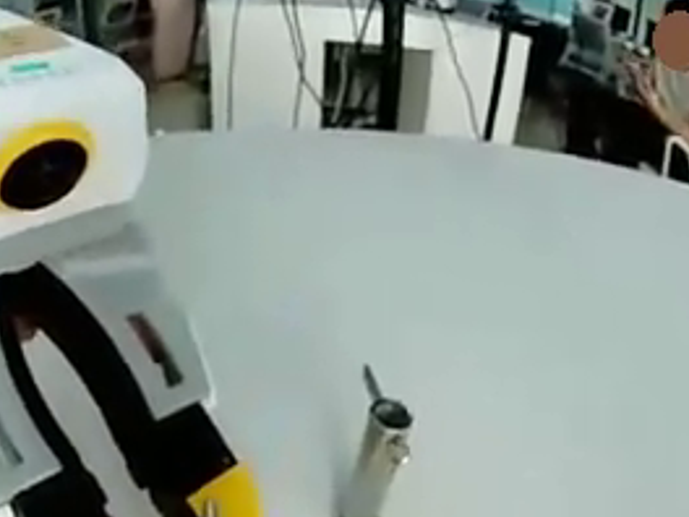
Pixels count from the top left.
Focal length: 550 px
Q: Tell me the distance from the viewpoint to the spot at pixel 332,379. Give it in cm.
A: 25.7
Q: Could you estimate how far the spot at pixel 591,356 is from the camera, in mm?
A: 308
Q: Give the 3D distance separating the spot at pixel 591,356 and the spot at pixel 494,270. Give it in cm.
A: 9.0
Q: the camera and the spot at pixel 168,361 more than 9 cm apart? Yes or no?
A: yes
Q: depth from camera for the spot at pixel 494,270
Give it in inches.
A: 14.6
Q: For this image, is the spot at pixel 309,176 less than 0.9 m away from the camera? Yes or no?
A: yes
